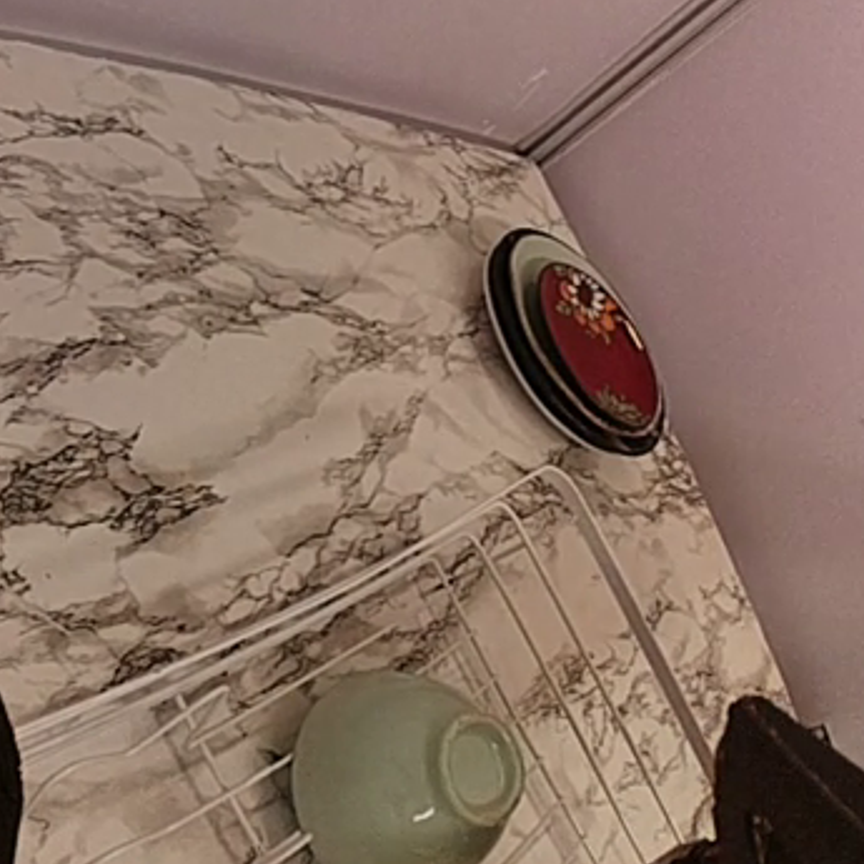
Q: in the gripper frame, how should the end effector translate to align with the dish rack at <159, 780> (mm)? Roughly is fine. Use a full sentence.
Lining the jaws up with the dish rack at <159, 780> requires a translation of 88 mm left and 231 mm down.
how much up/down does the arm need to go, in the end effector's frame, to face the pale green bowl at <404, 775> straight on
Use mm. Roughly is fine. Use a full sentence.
For the arm to point straight at the pale green bowl at <404, 775>, its up/down shift in the gripper's own frame is 220 mm down.
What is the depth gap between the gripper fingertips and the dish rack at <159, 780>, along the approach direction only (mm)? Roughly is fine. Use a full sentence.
In the pointing direction, the distance still to close between the jaws and the dish rack at <159, 780> is 151 mm.
